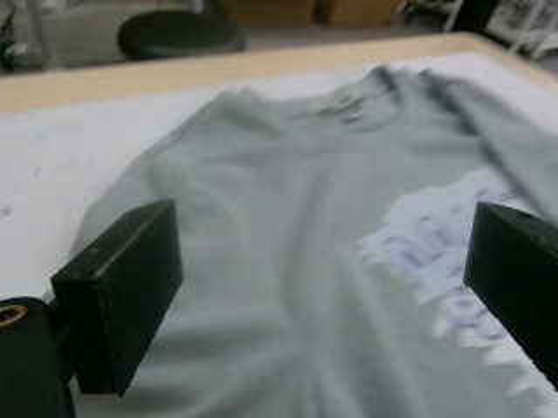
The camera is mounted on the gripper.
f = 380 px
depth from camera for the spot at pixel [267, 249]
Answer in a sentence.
Looking through the camera, the spot at pixel [267, 249] is about 20.0 cm away.

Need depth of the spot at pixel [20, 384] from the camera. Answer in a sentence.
Along the camera's viewing axis, the spot at pixel [20, 384] is 4.8 cm out.

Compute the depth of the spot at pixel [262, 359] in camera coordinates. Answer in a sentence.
The spot at pixel [262, 359] lies at roughly 15.9 cm from the camera.

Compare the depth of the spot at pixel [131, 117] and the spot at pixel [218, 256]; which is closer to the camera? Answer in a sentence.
Of the spot at pixel [131, 117] and the spot at pixel [218, 256], the lower depth value goes to the spot at pixel [218, 256].

